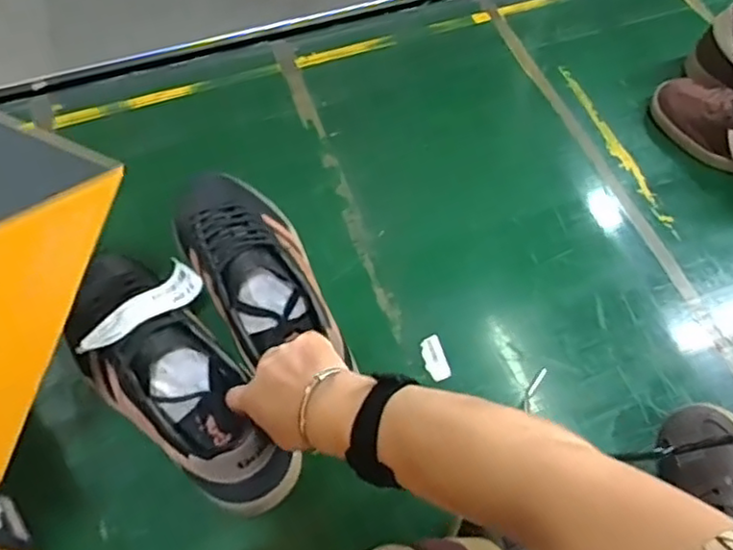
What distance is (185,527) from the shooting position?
59.0 cm

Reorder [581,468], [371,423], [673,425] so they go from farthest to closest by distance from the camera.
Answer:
[673,425]
[371,423]
[581,468]

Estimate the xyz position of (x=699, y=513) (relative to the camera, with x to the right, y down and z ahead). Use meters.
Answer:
(0.150, 0.107, 0.278)

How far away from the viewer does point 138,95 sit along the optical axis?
82.5cm

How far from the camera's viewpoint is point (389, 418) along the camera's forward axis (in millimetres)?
395

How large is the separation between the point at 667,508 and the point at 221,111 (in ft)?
2.26

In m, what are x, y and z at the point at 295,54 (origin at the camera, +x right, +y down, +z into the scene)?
(-0.092, -0.289, 0.826)

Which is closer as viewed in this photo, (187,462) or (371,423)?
(371,423)

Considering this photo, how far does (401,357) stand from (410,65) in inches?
15.80

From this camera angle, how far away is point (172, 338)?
0.55 meters

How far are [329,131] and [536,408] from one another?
16.13 inches

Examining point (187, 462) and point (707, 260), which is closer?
point (187, 462)

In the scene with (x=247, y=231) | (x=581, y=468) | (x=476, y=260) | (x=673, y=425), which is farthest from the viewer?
(x=476, y=260)

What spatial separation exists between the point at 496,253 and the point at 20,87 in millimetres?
601

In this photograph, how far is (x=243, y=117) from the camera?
0.80 meters

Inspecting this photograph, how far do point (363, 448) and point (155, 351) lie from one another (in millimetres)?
215

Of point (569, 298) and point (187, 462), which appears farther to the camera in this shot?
point (569, 298)

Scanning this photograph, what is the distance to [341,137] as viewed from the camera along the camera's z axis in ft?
2.57

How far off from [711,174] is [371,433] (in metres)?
0.56

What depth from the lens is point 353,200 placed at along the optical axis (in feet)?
2.38

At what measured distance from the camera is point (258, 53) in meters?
0.84

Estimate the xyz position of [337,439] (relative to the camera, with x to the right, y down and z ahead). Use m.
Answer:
(-0.017, 0.105, 0.429)

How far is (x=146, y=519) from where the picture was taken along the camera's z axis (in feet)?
1.97
